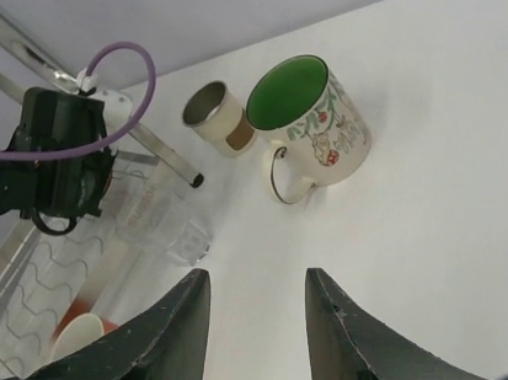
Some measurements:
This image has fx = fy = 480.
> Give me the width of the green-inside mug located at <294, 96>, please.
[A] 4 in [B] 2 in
[A] 4 in
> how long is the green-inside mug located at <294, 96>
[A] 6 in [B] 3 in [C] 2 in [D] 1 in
[A] 6 in
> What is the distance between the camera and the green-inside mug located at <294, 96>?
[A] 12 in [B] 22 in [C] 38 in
[B] 22 in
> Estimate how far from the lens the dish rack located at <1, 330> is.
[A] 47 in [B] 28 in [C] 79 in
[B] 28 in
